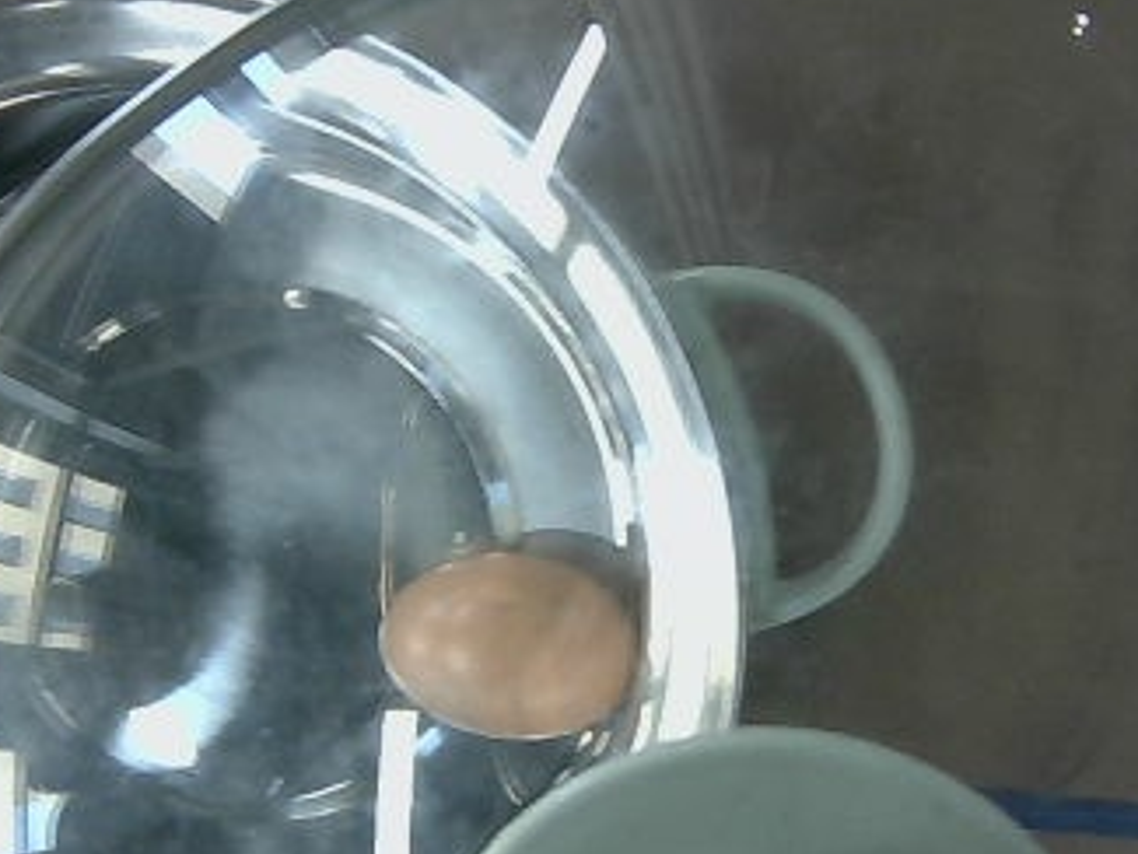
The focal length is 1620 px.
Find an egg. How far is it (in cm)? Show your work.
Pixel: (523, 677)
Opposite edges: (383, 644), (635, 644)
Size in the image = 635 - 383 = 252 px
Actual size ≈ 4.6 cm
Depth = focal length * actual size / size in the image = 1620 * 4.6 / 252 = 29.6 cm
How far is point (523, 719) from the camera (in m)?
0.293
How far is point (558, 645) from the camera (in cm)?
29.3
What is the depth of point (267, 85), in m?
0.200
